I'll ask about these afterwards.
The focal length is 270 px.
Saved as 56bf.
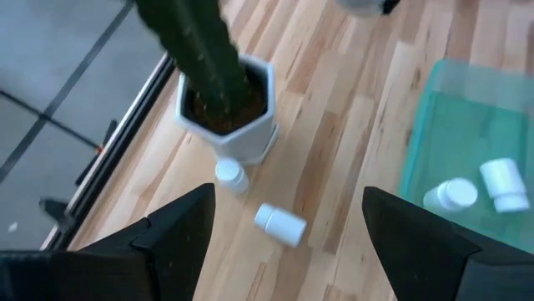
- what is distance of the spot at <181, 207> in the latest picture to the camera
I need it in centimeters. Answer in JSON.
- {"value_cm": 8.1}
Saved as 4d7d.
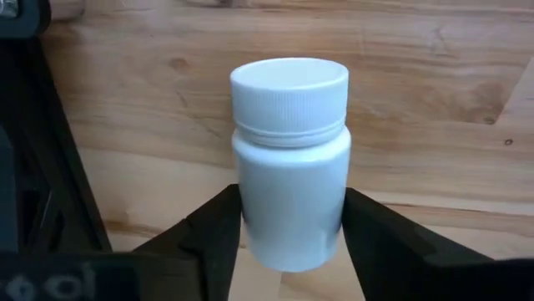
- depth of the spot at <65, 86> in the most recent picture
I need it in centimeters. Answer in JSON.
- {"value_cm": 11.5}
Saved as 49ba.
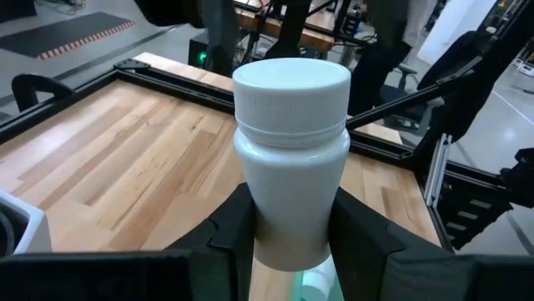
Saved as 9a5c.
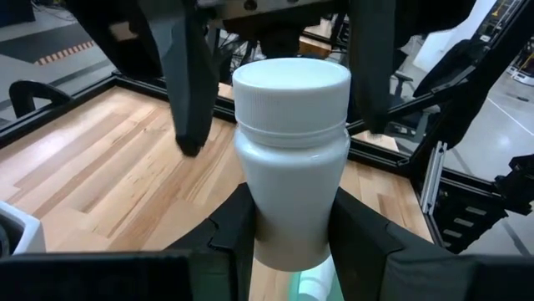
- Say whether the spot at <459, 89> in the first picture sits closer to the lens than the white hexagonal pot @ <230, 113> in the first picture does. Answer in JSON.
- {"value": false}
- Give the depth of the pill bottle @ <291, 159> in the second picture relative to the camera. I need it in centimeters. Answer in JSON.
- {"value_cm": 7.8}
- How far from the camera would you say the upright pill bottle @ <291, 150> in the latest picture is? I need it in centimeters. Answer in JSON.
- {"value_cm": 7.5}
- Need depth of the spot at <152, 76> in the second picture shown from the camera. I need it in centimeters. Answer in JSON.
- {"value_cm": 10.9}
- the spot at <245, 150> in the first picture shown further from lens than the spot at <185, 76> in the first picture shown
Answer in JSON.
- {"value": true}
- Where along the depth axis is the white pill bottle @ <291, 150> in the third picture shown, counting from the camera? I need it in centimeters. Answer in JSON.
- {"value_cm": 7.5}
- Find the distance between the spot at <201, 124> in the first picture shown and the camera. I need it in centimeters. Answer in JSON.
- {"value_cm": 36.3}
